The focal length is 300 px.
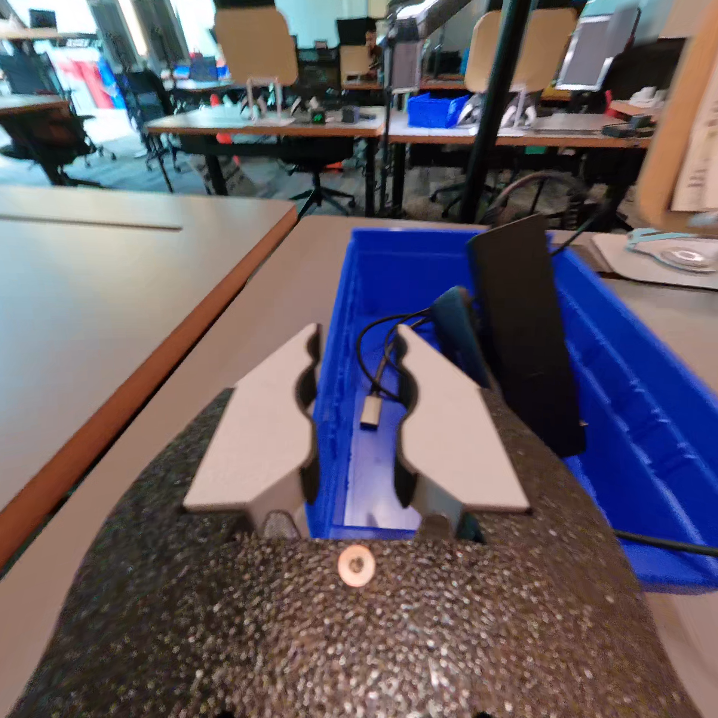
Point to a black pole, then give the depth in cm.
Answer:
[485, 116], 64.7 cm

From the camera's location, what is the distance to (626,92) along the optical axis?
6.143ft

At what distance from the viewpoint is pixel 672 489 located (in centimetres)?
17.3

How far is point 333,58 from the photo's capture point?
2172 millimetres

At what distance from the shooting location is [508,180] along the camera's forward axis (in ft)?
10.274

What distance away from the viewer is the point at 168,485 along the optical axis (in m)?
0.066

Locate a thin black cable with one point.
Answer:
(360, 350)

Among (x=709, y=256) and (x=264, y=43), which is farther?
(x=264, y=43)

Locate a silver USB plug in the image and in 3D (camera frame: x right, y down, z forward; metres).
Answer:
[370,415], at (0.010, 0.050, 0.268)

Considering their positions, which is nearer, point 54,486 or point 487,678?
point 487,678

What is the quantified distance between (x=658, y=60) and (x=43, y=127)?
164.31 inches

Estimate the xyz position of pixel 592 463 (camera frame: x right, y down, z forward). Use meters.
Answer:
(0.177, 0.080, 0.229)

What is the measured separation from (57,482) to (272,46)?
71.57 inches

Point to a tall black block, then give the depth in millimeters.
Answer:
(524, 342), 207 millimeters

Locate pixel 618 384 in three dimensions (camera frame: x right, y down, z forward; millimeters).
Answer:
(185, 18, 215)

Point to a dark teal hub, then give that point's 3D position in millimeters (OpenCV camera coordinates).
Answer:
(458, 342), at (79, -13, 240)

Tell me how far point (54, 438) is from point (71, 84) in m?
5.853

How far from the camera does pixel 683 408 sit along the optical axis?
0.172 metres

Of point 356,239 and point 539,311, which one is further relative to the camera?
point 356,239

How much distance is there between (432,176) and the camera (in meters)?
3.348

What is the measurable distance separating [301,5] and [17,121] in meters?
4.625

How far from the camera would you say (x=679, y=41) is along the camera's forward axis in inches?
70.49
